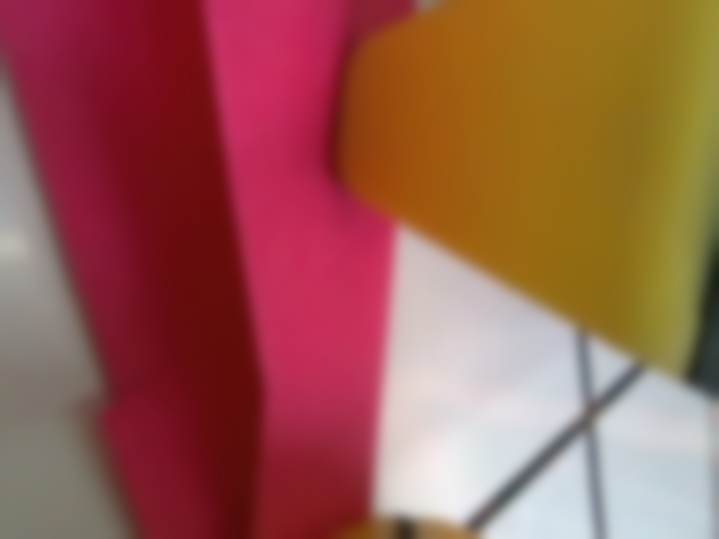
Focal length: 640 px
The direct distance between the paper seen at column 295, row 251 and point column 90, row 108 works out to 2.5 centimeters.
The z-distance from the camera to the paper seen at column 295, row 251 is 7.3 centimeters.
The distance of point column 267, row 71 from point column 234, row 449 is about 4.2 centimeters.
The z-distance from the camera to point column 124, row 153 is 6.6 centimeters.
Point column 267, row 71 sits 6.8 centimeters from the camera.
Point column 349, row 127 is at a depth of 7.0 centimeters.
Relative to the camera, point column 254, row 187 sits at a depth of 6.9 centimeters.
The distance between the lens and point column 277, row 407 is 7.4 centimeters.
